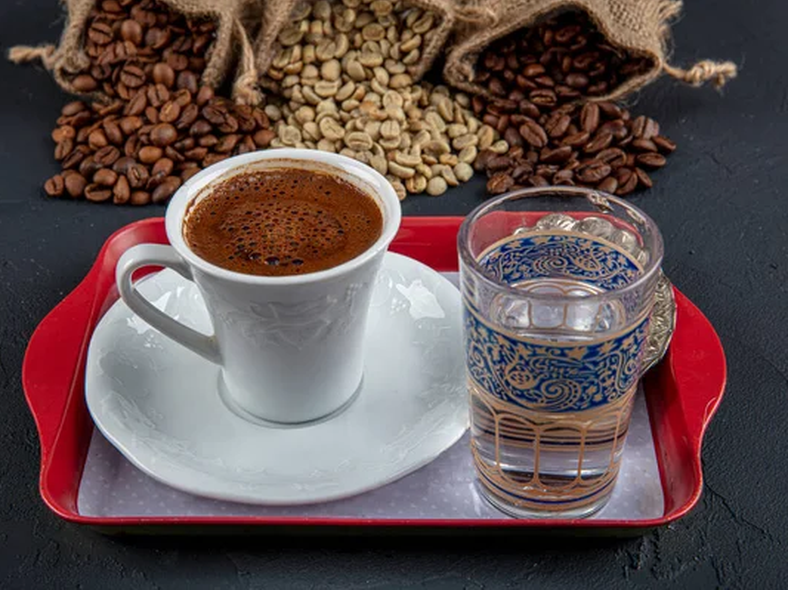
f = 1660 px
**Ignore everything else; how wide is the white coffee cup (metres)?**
Looks like 0.081 m.

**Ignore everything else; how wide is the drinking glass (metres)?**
Looks like 0.051 m.

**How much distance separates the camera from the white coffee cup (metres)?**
Approximately 0.480 m.

